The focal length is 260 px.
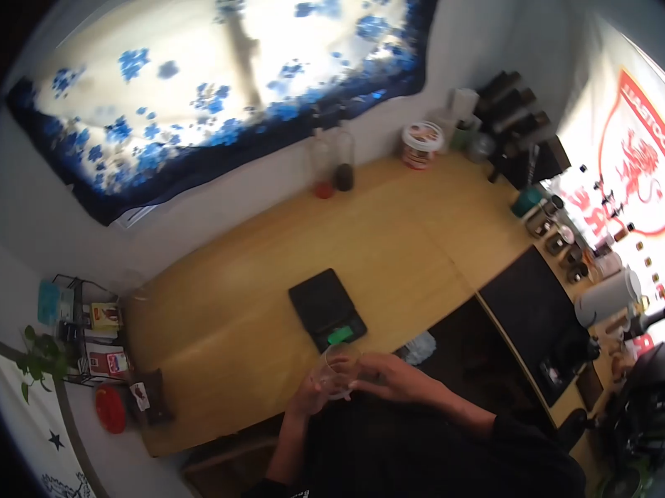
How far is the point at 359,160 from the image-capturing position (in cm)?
74.4

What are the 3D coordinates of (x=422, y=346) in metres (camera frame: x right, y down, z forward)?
(0.285, 0.318, 0.746)

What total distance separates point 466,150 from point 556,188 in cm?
38.7

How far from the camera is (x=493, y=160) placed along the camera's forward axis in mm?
769

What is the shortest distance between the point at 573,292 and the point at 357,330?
716mm

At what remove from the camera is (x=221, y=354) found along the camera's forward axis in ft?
1.973

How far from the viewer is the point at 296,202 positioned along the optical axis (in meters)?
0.793

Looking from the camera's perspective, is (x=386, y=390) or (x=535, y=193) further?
(x=535, y=193)

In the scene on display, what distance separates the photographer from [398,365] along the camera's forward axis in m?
0.385

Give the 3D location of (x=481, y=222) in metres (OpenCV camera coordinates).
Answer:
(0.472, -0.088, 0.713)

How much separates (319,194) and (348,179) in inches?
3.96

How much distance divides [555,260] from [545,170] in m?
0.316

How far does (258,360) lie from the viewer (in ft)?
1.928

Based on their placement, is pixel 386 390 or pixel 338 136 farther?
pixel 338 136

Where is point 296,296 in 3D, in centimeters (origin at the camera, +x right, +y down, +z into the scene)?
(-9.3, 12.0, 63.8)

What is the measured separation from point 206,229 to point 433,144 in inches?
29.27

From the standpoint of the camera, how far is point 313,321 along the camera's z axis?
60.7cm

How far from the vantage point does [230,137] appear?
20.50 inches

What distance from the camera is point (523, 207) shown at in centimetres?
68.4

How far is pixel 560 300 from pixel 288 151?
3.061ft
